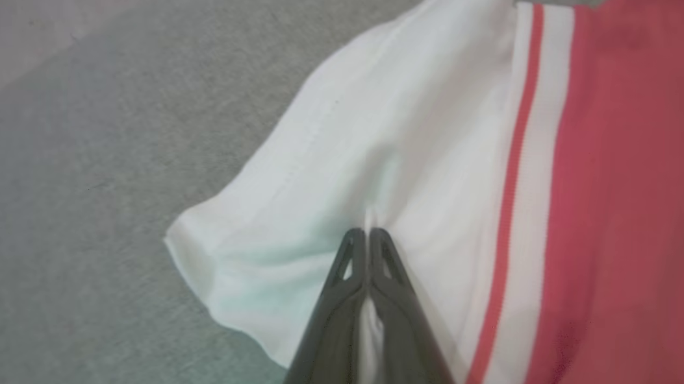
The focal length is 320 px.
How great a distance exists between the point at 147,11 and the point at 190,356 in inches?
5.87

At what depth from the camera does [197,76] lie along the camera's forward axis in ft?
0.444

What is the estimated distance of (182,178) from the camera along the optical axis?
123 millimetres

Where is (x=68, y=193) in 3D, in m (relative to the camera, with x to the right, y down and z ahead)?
(-0.107, 0.001, 0.129)

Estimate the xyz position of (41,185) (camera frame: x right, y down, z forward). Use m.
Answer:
(-0.121, -0.003, 0.132)

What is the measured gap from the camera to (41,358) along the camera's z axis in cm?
11.3

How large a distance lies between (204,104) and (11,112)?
0.098m

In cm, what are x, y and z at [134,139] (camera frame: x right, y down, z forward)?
(-8.1, -2.0, 13.1)

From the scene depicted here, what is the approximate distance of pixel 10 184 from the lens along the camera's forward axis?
0.445ft

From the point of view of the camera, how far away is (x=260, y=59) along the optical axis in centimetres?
13.3

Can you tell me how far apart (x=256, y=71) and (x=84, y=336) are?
0.116 meters

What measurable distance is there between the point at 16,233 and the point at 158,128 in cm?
7.1

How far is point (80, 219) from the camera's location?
0.125 m

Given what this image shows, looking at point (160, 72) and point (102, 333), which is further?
point (160, 72)

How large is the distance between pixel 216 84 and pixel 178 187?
0.145ft

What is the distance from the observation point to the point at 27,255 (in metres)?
0.124

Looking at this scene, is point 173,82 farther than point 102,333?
Yes

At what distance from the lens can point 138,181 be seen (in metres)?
0.125

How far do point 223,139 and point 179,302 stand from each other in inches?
2.38

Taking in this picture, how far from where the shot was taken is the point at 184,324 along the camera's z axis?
0.108m

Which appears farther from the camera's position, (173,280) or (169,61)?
(169,61)
